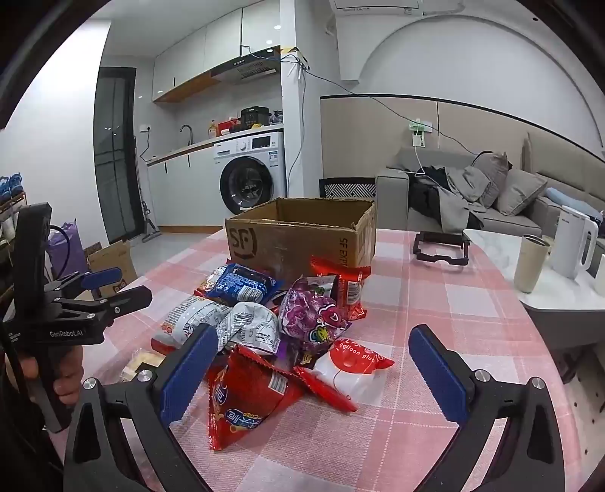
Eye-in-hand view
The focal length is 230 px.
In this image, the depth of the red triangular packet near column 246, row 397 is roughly 14.6cm.
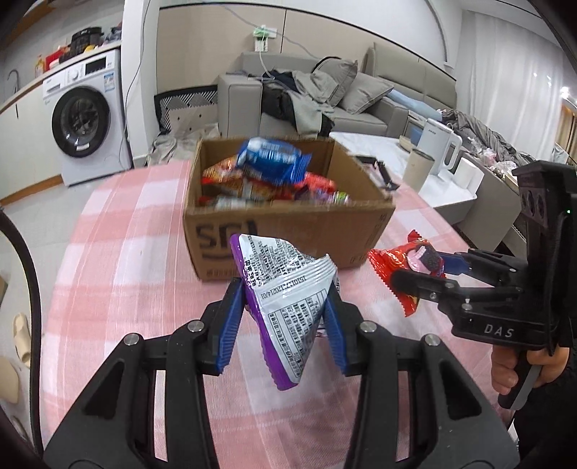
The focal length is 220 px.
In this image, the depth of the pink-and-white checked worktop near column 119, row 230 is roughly 32.3cm.
